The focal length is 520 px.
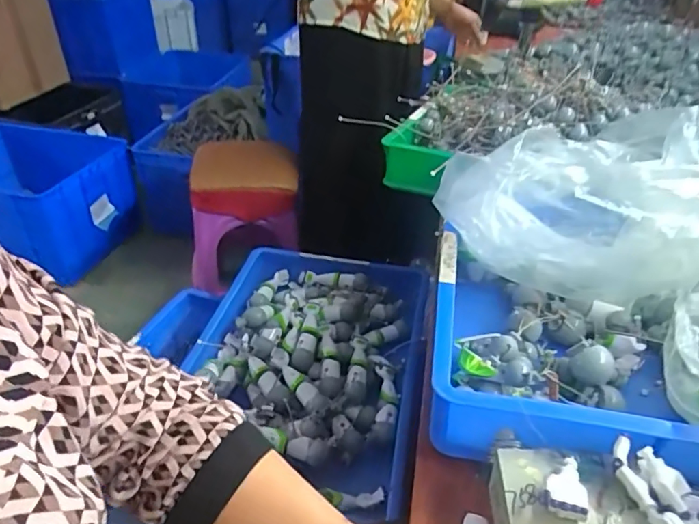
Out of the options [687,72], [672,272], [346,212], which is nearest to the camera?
[672,272]

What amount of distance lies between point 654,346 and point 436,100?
0.599m

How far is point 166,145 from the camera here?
221.4cm

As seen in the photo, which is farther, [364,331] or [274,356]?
[364,331]

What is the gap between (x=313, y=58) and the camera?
1.340m

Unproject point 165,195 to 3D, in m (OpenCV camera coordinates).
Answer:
(-0.702, -0.252, 2.000)

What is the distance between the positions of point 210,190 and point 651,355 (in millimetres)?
1147

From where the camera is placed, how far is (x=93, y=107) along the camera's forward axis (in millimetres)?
2301

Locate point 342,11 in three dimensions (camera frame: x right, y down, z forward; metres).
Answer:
(-0.016, -0.550, 1.166)

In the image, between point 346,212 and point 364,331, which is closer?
point 364,331

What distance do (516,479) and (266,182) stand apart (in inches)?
45.84

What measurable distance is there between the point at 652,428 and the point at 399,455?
440mm

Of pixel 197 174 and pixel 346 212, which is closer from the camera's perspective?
pixel 197 174

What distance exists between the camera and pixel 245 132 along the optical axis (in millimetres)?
2035

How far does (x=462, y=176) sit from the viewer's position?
0.563 metres

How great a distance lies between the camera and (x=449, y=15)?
5.045 ft

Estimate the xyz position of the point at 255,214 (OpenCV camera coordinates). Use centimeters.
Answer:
(-26.2, -13.0, 145.4)

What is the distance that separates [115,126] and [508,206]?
87.75 inches

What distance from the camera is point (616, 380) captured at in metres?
0.458

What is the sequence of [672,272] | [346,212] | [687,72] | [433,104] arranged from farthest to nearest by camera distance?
[346,212], [687,72], [433,104], [672,272]

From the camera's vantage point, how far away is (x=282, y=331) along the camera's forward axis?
0.912 metres

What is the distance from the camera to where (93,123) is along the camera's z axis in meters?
2.298

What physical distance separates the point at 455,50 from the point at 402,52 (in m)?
0.471
